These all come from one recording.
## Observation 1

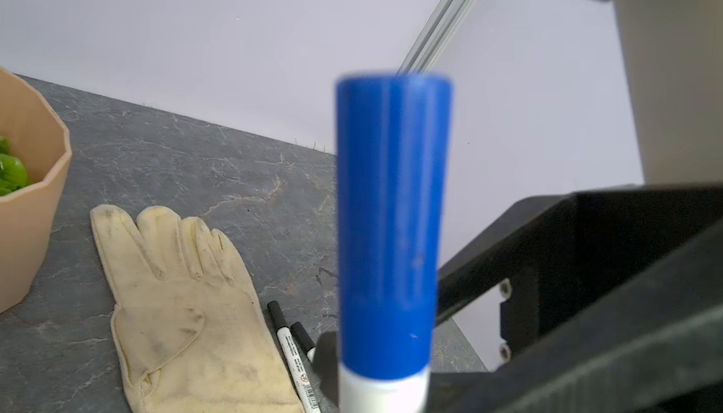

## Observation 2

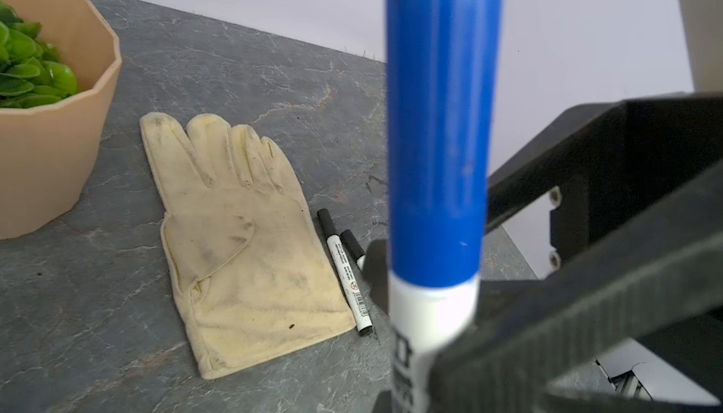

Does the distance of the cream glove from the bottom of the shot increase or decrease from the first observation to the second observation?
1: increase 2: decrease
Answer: 1: increase
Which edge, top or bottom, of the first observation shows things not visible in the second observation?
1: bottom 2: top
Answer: 2: top
